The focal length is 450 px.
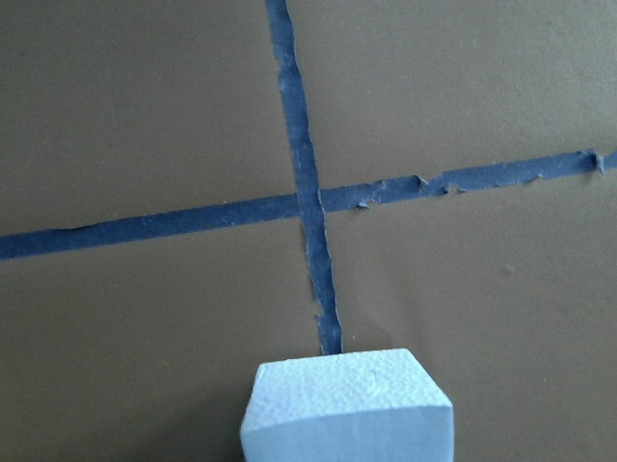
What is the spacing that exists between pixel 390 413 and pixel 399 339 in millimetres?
66

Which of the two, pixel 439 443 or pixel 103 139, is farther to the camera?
pixel 103 139

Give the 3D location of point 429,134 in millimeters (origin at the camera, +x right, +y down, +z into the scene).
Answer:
(51, -41, 190)

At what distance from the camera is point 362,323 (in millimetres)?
187

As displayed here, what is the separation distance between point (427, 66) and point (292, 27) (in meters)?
0.06

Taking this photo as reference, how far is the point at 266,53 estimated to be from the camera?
0.19 metres

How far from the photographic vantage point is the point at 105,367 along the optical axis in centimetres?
18.2

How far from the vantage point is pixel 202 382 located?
0.602 ft

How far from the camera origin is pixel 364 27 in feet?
0.62

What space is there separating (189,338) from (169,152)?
0.08 m

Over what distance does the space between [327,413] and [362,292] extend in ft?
0.23

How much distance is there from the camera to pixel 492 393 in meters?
0.19

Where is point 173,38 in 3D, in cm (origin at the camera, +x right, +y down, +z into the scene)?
(-5.7, -8.0, 18.6)

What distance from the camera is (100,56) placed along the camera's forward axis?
184mm

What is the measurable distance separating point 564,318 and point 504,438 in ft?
0.19

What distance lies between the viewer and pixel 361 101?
18.9 centimetres

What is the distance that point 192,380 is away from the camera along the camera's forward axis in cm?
18.3

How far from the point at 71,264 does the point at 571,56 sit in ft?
0.76

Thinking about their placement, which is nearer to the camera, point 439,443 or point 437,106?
point 439,443

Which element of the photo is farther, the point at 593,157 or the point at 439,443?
the point at 593,157

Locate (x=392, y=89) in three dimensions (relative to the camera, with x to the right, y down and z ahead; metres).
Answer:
(0.035, -0.060, 0.190)
